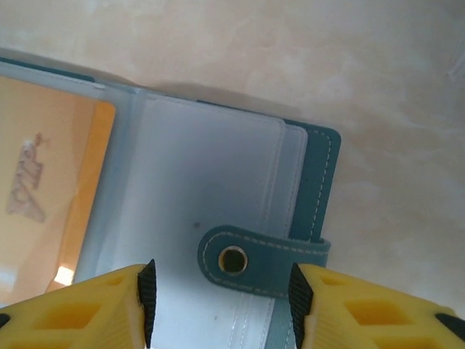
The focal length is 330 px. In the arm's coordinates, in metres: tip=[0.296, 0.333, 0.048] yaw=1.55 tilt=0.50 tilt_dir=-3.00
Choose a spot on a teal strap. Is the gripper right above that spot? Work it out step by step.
Teal strap: at (263, 259)
Spot straight below the gripper: (227, 259)
Gap right in the image ≈ 0.013 m
Gap up in the image ≈ 0.000 m
Image right, in the arm's axes = (cos(yaw), sin(yaw)) = (cos(1.55), sin(1.55)) = (0.021, 1.000)
Image up, in the arm's axes = (-sin(yaw), cos(yaw)) = (-1.000, 0.021)
Move = gap right × image right + gap up × image up = 0.013 × (0.021, 1.000) + 0.000 × (-1.000, 0.021) = (0.000, 0.013) m
Goal = tip + move = (0.296, 0.333) + (0.000, 0.013) = (0.296, 0.346) m
Length of the move = √(0.000² + 0.013²) = 0.013 m
Lined up (within 0.02 m)? 0.013 < 0.02, so yes
